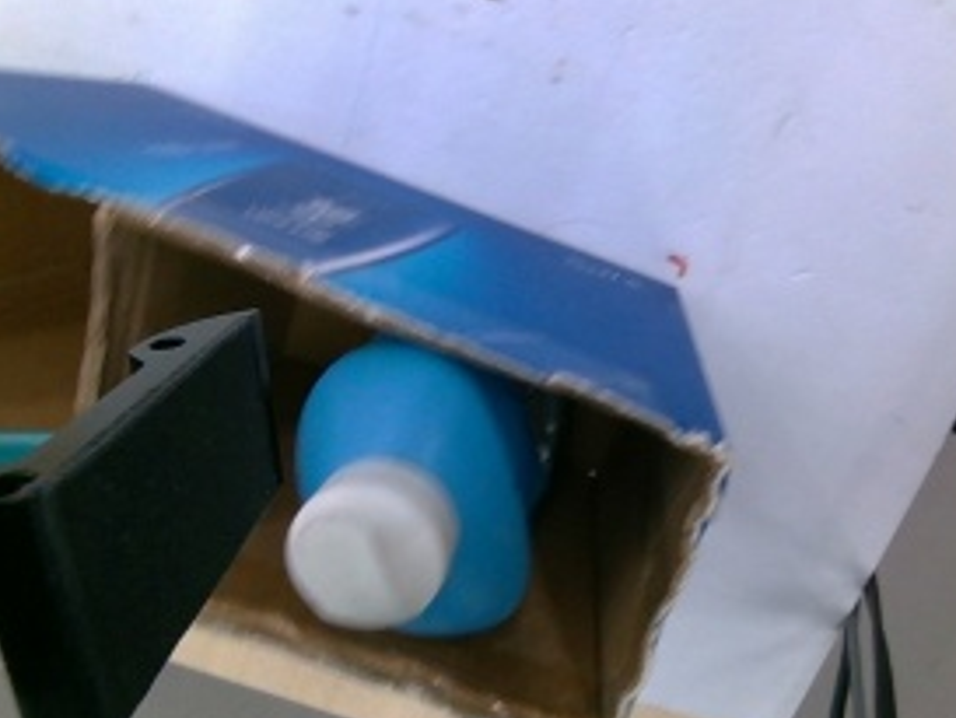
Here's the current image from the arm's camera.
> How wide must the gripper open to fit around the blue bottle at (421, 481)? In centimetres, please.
5.5
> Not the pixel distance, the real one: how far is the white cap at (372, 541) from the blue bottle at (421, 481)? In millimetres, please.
18
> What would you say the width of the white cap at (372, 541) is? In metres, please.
0.034
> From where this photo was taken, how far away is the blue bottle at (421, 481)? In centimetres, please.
16.0
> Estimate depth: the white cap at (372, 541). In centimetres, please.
14.5
